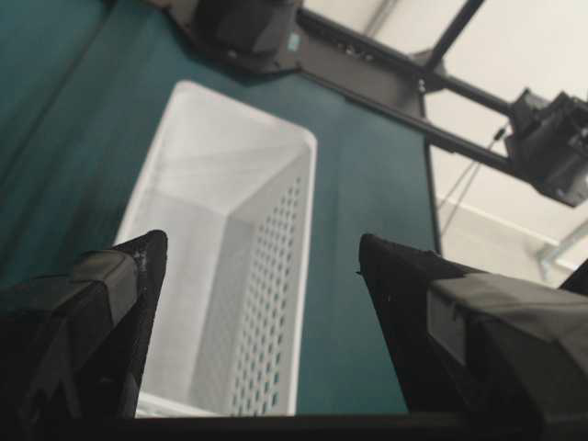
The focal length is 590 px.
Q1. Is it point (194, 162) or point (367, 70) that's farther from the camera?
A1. Point (367, 70) sits farther back.

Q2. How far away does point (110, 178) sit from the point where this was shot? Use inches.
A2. Close to 22.1 in.

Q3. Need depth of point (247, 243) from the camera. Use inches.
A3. Point (247, 243) sits about 22.5 in away.

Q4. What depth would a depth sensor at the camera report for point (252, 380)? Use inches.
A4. I'd say 17.2 in.

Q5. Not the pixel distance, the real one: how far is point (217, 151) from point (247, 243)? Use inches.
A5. 3.7 in

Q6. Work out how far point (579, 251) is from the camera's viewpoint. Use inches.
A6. It's about 75.0 in away.

